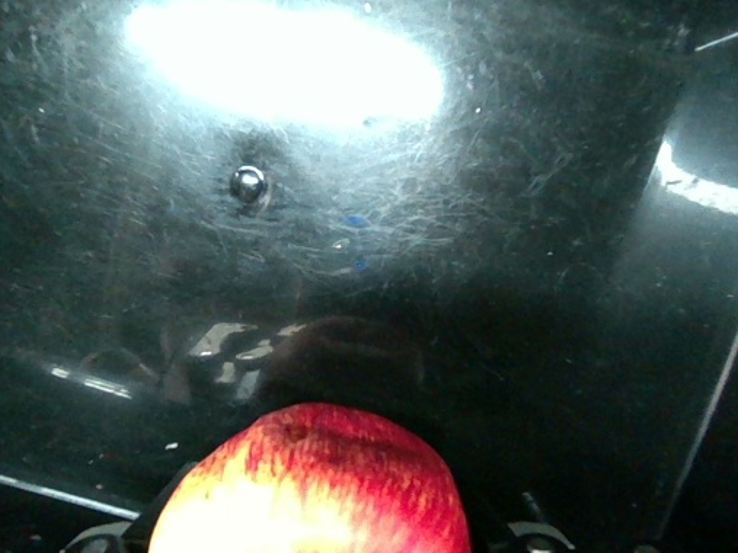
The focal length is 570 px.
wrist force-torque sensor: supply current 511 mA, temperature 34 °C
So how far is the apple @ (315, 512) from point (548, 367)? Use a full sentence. As the crow flies, the apple @ (315, 512) to point (548, 367) is 0.090 metres.
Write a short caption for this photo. Red apple at a robot's gripper
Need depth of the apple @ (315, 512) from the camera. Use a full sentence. The apple @ (315, 512) sits 0.103 metres from the camera.
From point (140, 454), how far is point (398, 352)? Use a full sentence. The Euclidean distance from point (140, 454) to point (398, 352) measures 0.084 metres.
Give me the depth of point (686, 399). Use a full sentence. The image puts point (686, 399) at a depth of 0.167 metres.
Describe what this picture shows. A red and yellow apple is at the bottom edge by the gripper, in front of a dark, scratched, glossy surface with a bright glare and a small round metal stud.
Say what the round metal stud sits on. A scratched, dark, shiny surface
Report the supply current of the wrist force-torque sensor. 511 mA
